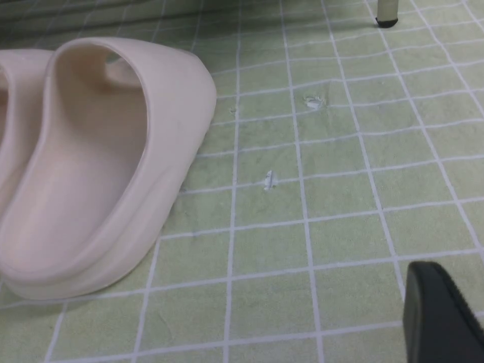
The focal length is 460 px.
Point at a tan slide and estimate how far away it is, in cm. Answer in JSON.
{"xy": [129, 106], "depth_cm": 37.1}
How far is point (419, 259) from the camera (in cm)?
25.6
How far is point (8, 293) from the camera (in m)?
0.29
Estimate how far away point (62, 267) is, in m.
0.26
